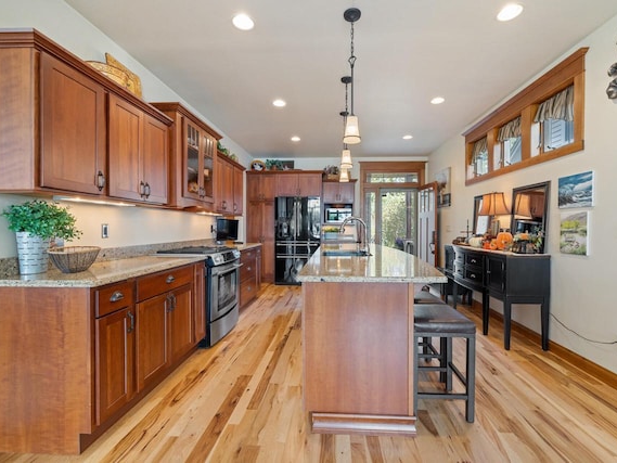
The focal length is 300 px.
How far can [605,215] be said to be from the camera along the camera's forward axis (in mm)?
2239

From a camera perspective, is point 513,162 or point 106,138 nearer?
point 106,138

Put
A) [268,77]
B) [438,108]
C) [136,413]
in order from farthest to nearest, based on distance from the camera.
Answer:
[438,108]
[268,77]
[136,413]

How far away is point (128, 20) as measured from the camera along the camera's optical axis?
229 centimetres

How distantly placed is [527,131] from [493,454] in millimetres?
3118

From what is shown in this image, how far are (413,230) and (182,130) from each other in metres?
5.09

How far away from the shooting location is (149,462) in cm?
152

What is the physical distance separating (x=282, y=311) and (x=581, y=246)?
3256mm

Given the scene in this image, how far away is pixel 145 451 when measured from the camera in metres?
1.60

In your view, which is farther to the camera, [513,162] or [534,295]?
[513,162]

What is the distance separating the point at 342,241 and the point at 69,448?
3.78m

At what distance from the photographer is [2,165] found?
1586 millimetres

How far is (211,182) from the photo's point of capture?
3.68 m

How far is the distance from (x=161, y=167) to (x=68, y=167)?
96 cm

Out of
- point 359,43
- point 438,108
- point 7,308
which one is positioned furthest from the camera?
point 438,108

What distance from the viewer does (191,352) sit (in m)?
2.79

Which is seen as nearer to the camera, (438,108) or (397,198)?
(438,108)

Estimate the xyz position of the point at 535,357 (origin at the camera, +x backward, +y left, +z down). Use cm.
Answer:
(-265, -202, 112)

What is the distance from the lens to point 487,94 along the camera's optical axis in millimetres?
3468

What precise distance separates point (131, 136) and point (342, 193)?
454 cm

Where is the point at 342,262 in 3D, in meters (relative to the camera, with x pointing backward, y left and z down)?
(-2.14, -0.24, 0.22)

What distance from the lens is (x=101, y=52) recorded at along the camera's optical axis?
8.00 feet

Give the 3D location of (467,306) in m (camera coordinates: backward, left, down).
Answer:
(-4.36, -2.32, 1.09)
